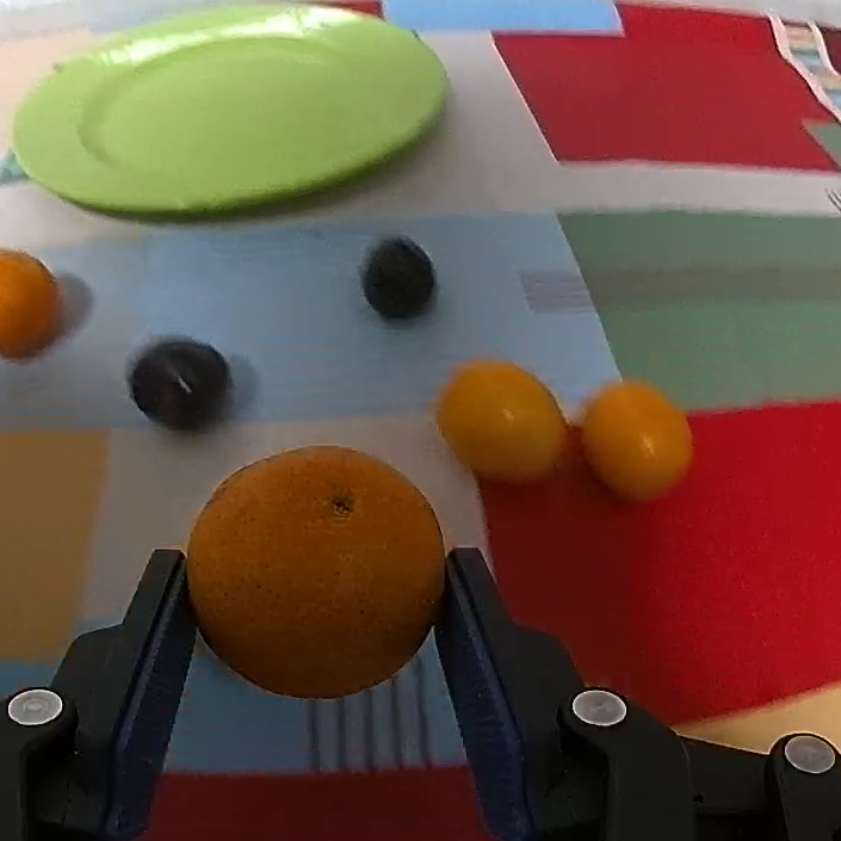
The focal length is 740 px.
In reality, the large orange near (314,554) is 3.9 cm wide.
